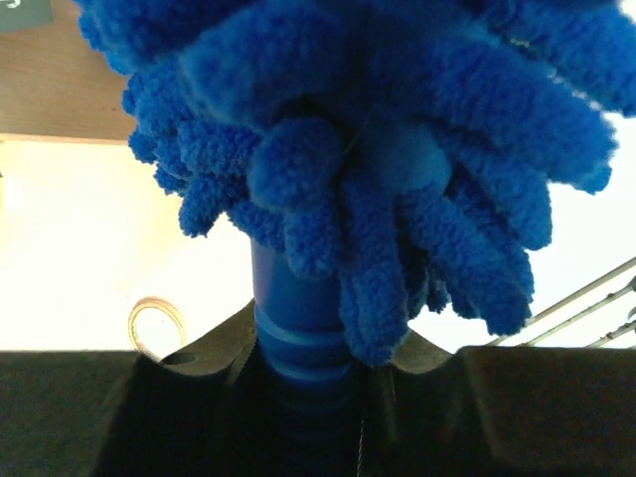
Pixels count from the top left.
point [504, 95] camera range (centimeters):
5
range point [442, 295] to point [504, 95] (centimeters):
4
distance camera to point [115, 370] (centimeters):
3
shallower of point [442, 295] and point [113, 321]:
point [442, 295]
